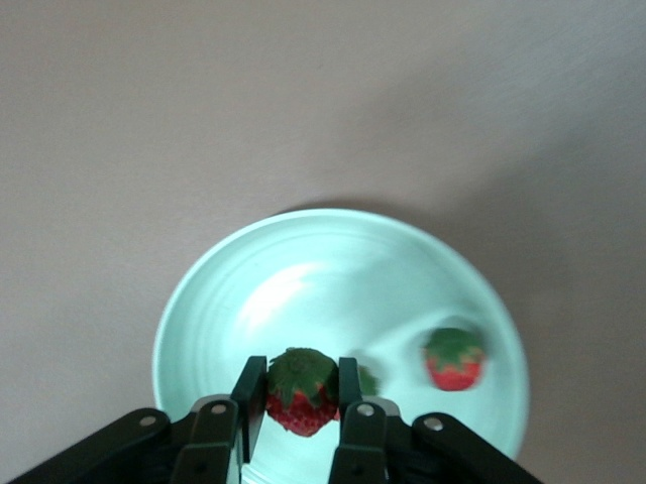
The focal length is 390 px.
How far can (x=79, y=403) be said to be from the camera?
257mm

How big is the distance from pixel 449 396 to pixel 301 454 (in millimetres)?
96

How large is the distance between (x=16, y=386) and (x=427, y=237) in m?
0.285

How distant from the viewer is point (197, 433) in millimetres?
104

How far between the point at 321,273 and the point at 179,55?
0.144 meters

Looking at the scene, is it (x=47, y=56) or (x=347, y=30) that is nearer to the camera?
(x=347, y=30)

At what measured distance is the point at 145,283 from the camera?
9.38 inches

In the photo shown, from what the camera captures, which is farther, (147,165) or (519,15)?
(147,165)

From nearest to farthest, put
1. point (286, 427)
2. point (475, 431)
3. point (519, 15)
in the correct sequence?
1. point (286, 427)
2. point (519, 15)
3. point (475, 431)

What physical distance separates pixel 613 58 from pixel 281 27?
0.546ft

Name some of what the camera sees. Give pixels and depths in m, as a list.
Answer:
- pale mint-green plate [302,268]: 0.217 m
- strawberry [300,405]: 0.144 m

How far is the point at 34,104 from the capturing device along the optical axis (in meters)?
0.229

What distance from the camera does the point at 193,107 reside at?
218 millimetres

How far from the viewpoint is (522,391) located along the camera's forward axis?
19.5cm

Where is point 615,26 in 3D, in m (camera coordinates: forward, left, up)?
(0.187, -0.139, 0.106)

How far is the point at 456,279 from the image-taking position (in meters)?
0.198

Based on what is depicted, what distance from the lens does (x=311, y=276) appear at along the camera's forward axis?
0.715 feet

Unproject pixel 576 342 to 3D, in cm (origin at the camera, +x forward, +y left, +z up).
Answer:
(21.2, -13.7, -5.3)
